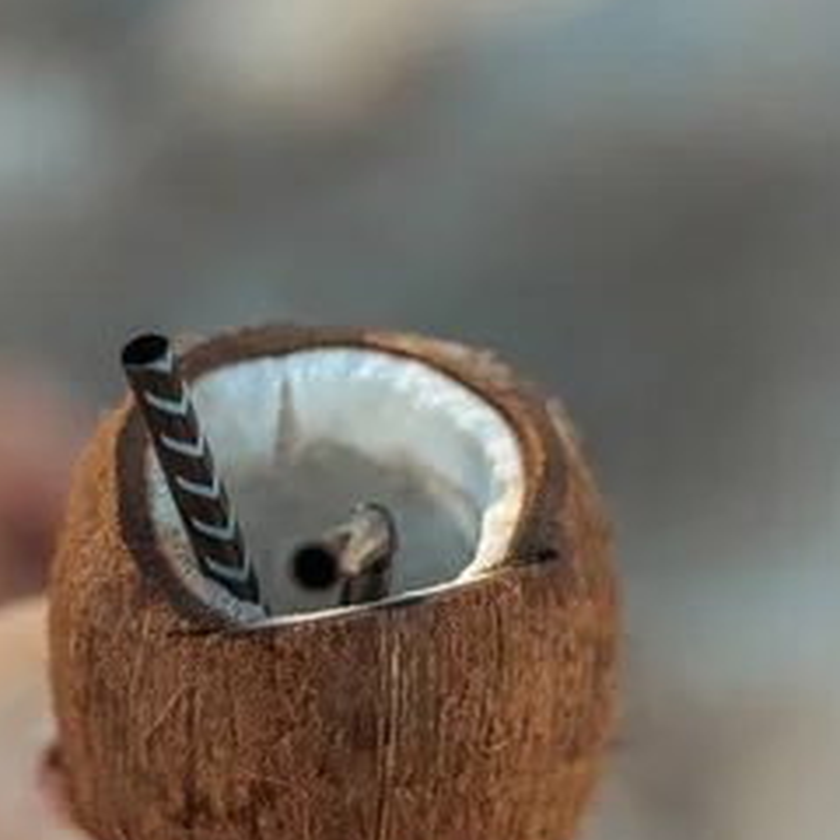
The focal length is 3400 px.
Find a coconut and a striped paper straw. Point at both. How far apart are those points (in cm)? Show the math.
Coconut: at (351, 691), depth ≈ 65.9 cm
Striped paper straw: at (190, 467), depth ≈ 66.6 cm
Offset across the image ≈ 5.4 cm
Depth offset = 66.6 − 65.9 = 0.7 cm
Straight-line distance = √(offset across the image² + depth offset²) = √(5.4² + 0.7²) = 5.4 cm
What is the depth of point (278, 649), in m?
0.659
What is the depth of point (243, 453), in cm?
71.5
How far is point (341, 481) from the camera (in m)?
0.721
